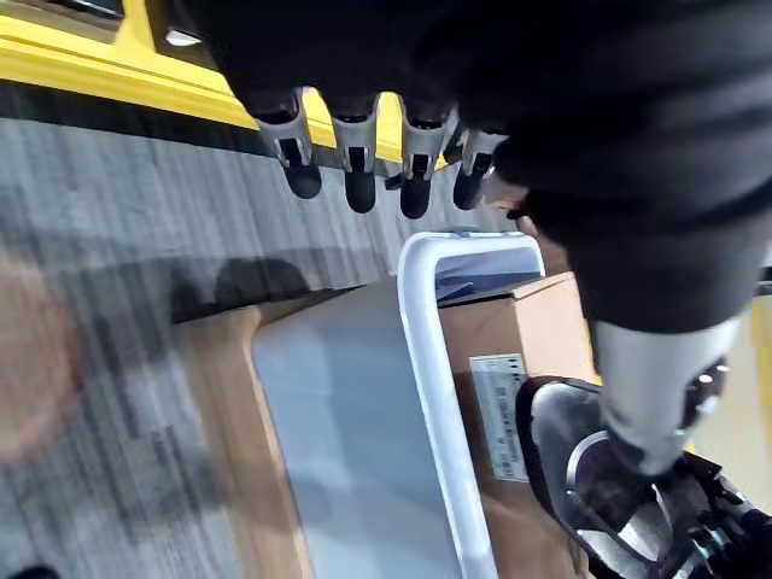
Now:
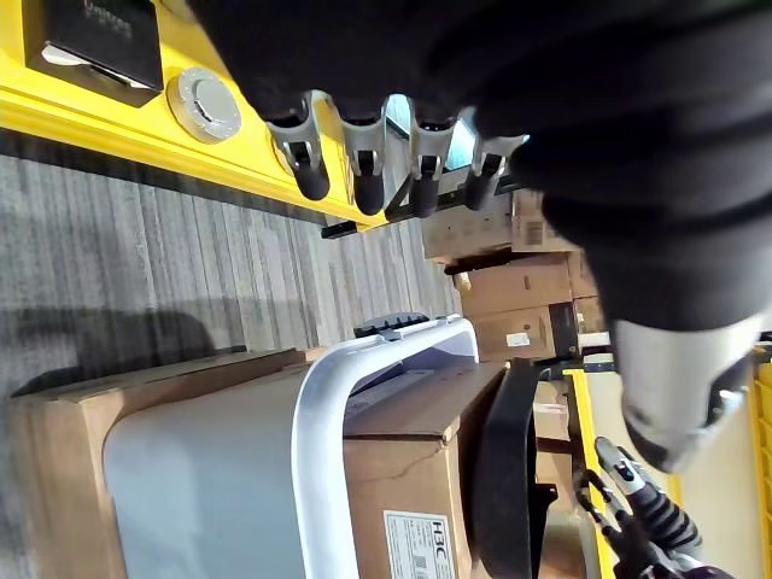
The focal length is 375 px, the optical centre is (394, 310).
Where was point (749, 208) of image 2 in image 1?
on the gripper
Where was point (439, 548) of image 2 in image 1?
[516, 378]
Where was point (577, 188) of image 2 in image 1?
on the gripper
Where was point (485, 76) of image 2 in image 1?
on the gripper
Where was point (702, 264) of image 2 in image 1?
on the gripper
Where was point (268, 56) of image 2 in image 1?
on the gripper
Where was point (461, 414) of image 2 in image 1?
[529, 282]
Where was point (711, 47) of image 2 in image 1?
on the gripper
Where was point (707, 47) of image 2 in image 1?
on the gripper
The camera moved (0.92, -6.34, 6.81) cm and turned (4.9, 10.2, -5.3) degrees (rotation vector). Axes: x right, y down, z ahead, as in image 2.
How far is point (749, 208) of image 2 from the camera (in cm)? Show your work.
In image 1: it moves with the camera, so can't triangulate
Estimated depth ≈ 6.3 cm
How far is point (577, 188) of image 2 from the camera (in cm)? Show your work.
In image 1: it moves with the camera, so can't triangulate
Estimated depth ≈ 7.0 cm
